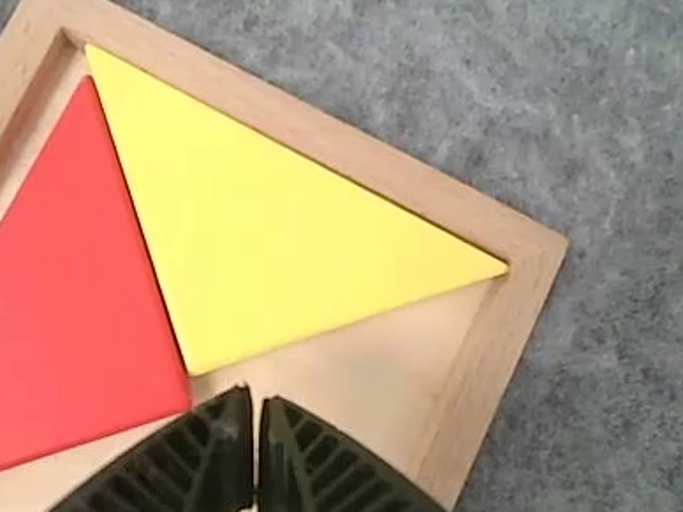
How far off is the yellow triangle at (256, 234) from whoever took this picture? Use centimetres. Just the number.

15.7

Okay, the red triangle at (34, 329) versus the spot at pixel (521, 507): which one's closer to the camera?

red triangle at (34, 329)

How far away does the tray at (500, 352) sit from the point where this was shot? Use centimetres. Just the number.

16.5

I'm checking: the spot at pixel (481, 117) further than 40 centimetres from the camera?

no

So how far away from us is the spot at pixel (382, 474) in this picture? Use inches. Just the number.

4.1

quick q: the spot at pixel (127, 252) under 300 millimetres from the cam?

yes

